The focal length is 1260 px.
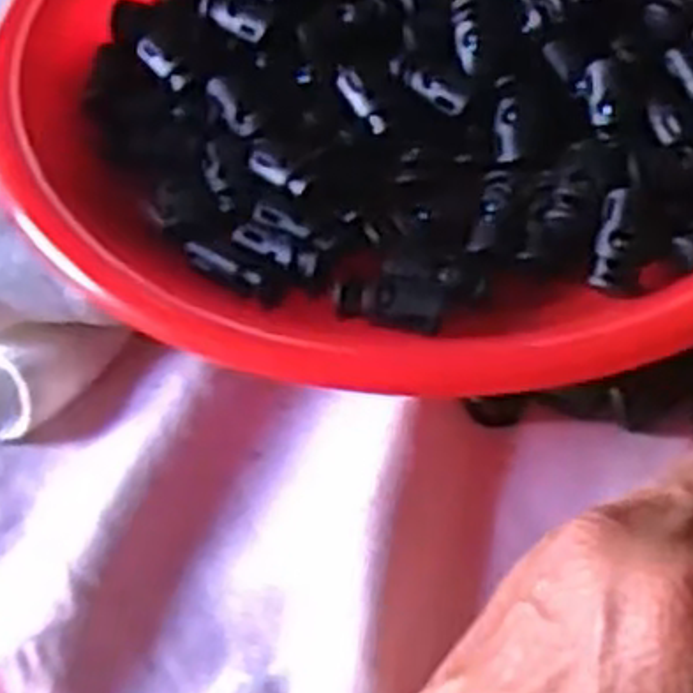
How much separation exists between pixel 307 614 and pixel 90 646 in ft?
0.159

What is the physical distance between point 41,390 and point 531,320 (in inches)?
4.92

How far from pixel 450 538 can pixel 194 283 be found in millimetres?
89

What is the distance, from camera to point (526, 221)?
0.326m

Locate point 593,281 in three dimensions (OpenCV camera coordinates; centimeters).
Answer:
(6.2, -1.6, 31.3)

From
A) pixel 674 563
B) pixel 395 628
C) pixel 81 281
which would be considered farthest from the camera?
pixel 81 281

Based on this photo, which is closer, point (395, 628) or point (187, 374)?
point (395, 628)

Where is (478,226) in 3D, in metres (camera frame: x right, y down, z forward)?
(0.035, -0.031, 0.329)

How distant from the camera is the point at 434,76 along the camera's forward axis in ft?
1.143

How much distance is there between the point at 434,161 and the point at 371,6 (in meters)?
0.059

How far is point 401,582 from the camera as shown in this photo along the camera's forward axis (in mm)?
295

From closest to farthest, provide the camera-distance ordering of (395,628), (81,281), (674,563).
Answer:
(674,563) → (395,628) → (81,281)

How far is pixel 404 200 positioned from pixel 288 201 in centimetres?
3.1

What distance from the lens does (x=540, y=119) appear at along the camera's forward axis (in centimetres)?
33.8

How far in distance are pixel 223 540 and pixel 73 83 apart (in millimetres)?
145

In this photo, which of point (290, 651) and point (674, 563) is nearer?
point (674, 563)

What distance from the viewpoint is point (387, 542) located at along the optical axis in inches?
11.82

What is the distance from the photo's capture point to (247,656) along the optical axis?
11.82 inches

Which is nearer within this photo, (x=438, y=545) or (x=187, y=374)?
(x=438, y=545)

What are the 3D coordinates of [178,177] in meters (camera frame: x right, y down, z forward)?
(-0.046, -0.047, 0.350)

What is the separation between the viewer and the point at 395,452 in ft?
1.027

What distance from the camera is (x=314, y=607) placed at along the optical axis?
11.81 inches

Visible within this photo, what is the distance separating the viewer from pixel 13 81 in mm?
368
